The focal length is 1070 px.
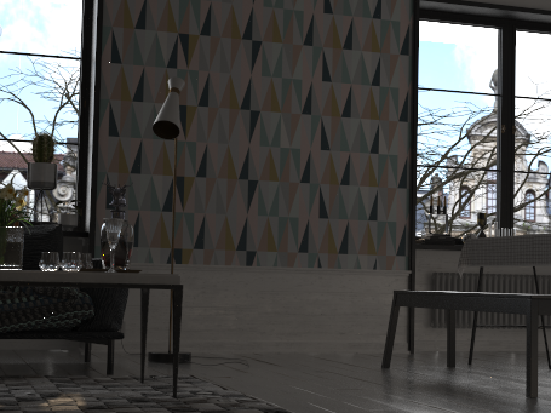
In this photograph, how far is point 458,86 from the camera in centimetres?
4259

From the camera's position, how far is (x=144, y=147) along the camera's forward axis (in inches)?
285

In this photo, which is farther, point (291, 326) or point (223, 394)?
point (291, 326)

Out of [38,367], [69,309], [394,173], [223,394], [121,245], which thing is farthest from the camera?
[394,173]

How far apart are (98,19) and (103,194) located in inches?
45.7

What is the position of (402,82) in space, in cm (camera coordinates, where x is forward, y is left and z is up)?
(784, -93, 90)

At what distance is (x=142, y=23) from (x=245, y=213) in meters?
1.47

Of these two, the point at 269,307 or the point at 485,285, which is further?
the point at 485,285

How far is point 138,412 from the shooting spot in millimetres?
3684

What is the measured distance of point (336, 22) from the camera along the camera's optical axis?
771cm

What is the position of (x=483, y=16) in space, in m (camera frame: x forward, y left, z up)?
(8.29, -1.61, 1.47)

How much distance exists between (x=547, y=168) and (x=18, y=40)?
21397mm

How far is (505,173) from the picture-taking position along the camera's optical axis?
326 inches

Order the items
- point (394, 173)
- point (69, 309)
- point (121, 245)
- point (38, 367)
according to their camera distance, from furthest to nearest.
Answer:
point (394, 173) → point (38, 367) → point (69, 309) → point (121, 245)

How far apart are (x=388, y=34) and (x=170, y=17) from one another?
1618 millimetres

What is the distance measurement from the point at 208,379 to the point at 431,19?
3.99 m

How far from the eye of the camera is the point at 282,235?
7489mm

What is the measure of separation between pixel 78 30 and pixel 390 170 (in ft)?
105

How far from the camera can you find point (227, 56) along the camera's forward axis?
7447mm

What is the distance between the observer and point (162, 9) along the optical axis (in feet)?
24.0

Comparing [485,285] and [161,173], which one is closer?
[161,173]

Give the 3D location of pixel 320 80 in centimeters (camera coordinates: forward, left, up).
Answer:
(765, -32, 90)

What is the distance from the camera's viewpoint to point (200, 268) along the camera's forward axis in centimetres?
728
